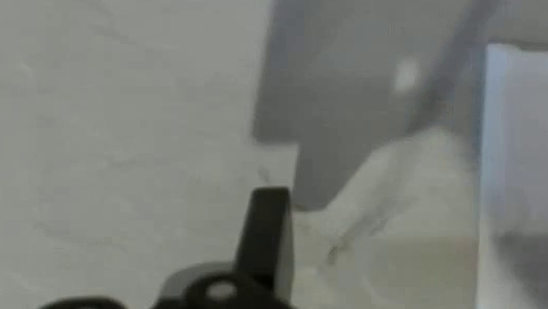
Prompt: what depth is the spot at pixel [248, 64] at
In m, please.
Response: Around 0.184 m.

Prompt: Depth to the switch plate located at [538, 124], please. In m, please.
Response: Around 0.172 m.

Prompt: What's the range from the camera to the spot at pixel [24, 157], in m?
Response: Around 0.185 m.

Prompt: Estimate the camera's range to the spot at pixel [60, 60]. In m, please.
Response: Around 0.188 m.

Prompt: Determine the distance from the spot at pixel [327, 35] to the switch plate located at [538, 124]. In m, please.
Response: Around 0.054 m.

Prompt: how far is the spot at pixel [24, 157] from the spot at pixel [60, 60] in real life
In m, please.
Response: Around 0.024 m.

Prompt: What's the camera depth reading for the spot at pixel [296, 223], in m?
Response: Around 0.177 m.

